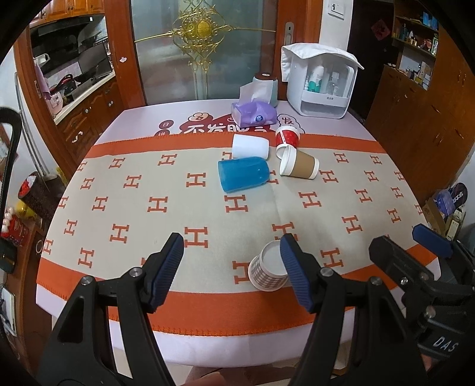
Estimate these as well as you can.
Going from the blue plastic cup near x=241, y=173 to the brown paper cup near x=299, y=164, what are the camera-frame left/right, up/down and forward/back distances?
Right by 13.9 centimetres / up by 2.6 centimetres / forward by 2.1 centimetres
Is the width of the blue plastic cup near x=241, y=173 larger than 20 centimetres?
No
